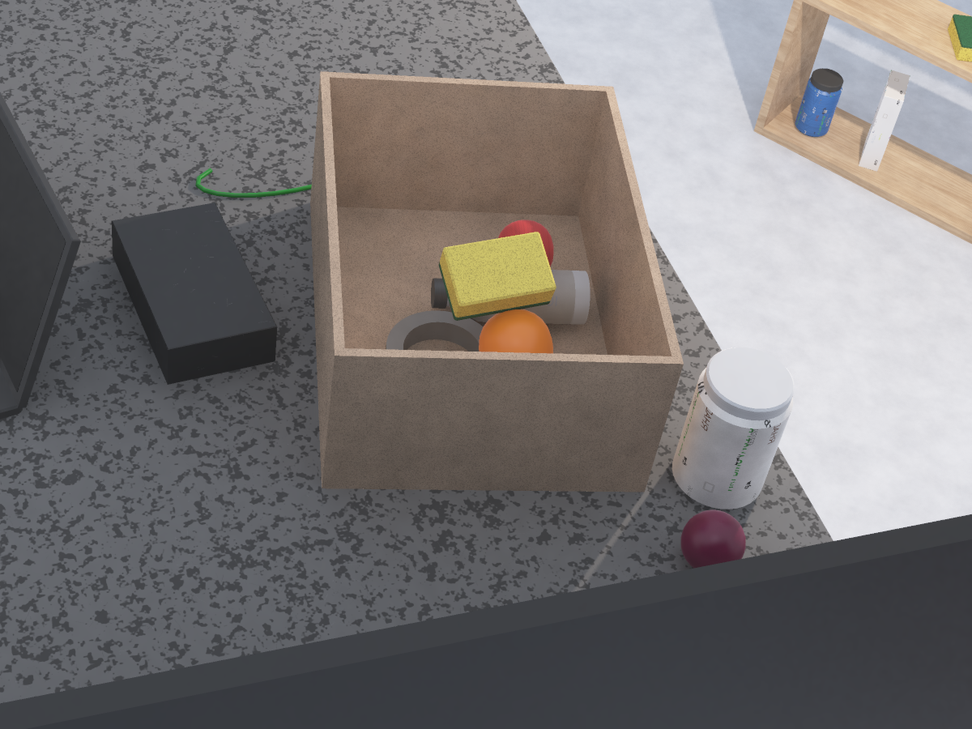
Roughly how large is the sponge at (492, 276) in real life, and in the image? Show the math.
Actual span ~ 10.0 cm
Endpoints: (445, 285), (549, 266)
Span in the image = sqrt((549 - 445)**2 + (285 - 266)**2) = 106 px
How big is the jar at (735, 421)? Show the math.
Actual span ~ 15.3 cm
Endpoints: (708, 506), (759, 350)
Span in the image = sqrt((759 - 708)**2 + (506 - 350)**2) = 164 px
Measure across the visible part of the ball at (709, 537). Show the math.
Actual span ~ 5.5 cm
Endpoints: (681, 543), (743, 530)
Span in the image = sqrt((743 - 681)**2 + (543 - 530)**2) = 63 px
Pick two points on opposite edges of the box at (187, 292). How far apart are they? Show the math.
Actual span ~ 11.4 cm
Endpoints: (137, 314), (247, 268)
Span in the image = sqrt((247 - 137)**2 + (314 - 268)**2) = 119 px
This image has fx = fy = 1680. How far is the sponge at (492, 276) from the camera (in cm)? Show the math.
Depth = focal length * actual span / span in the image = 1680 * 10.0 / 106 = 158.5 cm
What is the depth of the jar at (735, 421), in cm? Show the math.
Depth = focal length * actual span / span in the image = 1680 * 15.3 / 164 = 156.7 cm
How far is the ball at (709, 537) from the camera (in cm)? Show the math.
Depth = focal length * actual span / span in the image = 1680 * 5.5 / 63 = 146.7 cm
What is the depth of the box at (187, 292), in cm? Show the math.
Depth = focal length * actual span / span in the image = 1680 * 11.4 / 119 = 160.9 cm
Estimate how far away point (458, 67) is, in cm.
200.4
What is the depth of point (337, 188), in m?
1.771
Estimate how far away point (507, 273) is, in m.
1.559
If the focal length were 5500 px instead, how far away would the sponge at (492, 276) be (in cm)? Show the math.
Depth = focal length * actual span / span in the image = 5500 * 10.0 / 106 = 518.9 cm
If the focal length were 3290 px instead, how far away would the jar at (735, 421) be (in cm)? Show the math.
Depth = focal length * actual span / span in the image = 3290 * 15.3 / 164 = 306.9 cm
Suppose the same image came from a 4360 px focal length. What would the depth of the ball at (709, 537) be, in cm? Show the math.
Depth = focal length * actual span / span in the image = 4360 * 5.5 / 63 = 380.6 cm
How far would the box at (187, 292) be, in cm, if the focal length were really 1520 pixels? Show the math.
Depth = focal length * actual span / span in the image = 1520 * 11.4 / 119 = 145.6 cm
